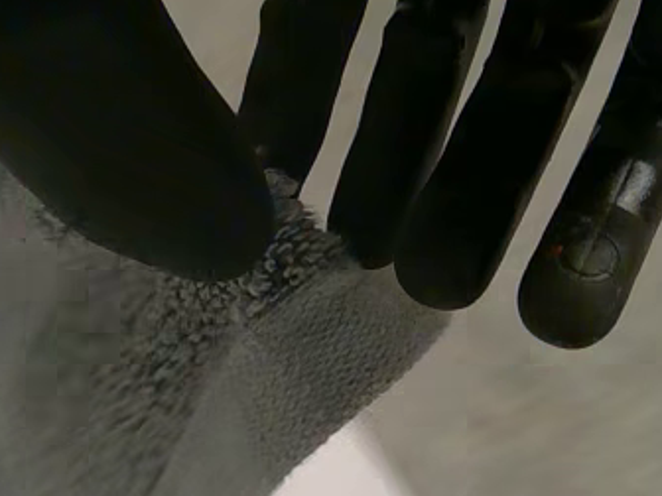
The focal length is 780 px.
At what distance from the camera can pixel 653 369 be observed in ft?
1.997

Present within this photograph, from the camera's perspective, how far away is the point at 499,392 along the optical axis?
66.6 cm

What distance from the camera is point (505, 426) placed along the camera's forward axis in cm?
66.5

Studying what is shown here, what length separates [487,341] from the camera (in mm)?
668

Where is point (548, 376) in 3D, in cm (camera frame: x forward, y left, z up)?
(64.6, -18.3, -10.9)

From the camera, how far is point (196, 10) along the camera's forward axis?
0.775m

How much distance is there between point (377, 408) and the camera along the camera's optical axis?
28.33 inches

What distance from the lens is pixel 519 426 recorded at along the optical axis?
65.9 cm

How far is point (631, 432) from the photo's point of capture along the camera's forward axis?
619 mm

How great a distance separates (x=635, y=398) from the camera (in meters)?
0.616
